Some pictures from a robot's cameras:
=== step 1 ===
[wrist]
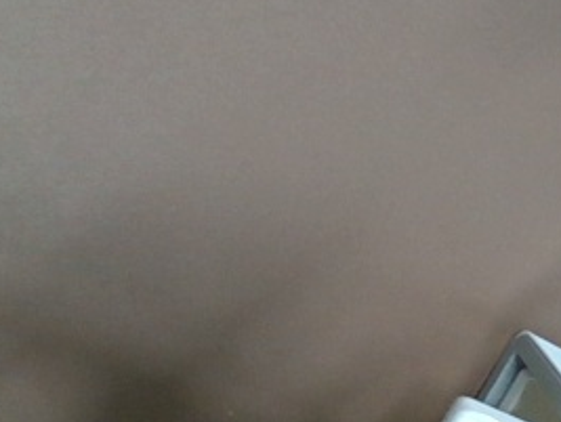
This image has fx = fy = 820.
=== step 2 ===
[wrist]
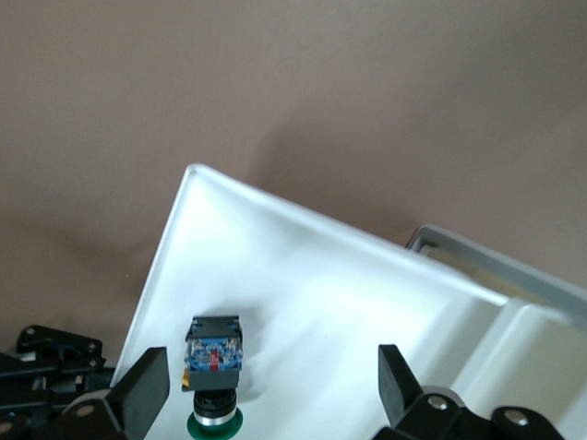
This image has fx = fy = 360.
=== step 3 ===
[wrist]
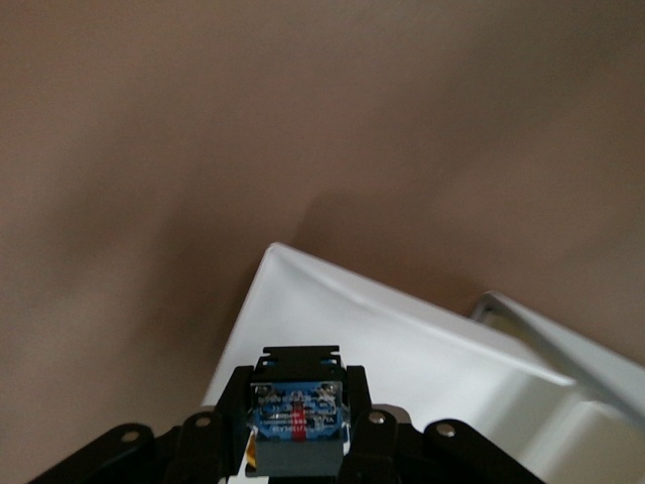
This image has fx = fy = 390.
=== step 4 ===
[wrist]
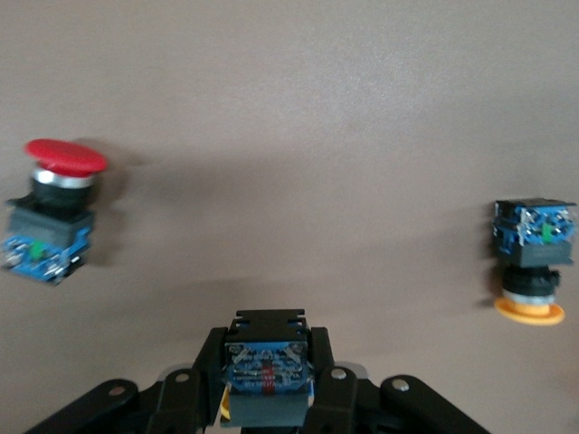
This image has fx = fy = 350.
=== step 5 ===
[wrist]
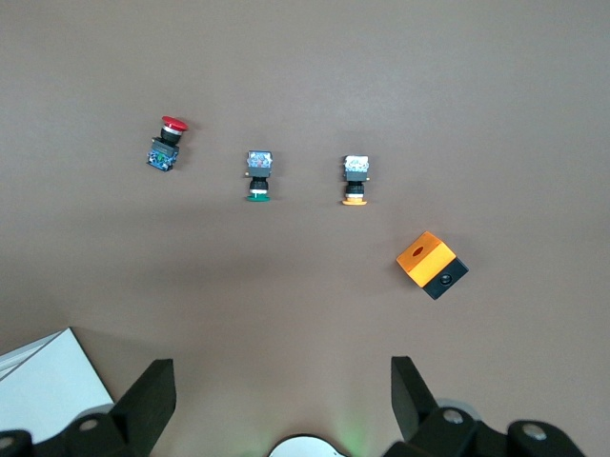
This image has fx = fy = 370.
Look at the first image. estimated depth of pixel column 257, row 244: 41.0 centimetres
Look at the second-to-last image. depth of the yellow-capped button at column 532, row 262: 21.4 centimetres
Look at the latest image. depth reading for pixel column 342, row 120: 57.4 centimetres
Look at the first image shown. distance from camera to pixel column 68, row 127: 39.7 centimetres
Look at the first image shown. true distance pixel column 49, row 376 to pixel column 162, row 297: 7.1 centimetres
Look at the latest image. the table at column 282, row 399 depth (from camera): 68.9 centimetres
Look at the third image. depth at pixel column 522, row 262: 38.5 centimetres
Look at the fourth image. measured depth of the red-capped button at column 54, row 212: 19.5 centimetres
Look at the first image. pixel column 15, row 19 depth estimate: 38.4 centimetres
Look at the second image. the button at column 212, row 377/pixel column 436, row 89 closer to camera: the button at column 212, row 377
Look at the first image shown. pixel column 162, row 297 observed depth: 41.8 centimetres
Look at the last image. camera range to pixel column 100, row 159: 58.5 centimetres
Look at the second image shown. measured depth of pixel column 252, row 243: 24.9 centimetres
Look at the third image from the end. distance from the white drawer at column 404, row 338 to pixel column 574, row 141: 23.8 centimetres
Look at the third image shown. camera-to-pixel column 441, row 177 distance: 35.5 centimetres
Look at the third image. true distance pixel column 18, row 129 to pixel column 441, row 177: 36.2 centimetres
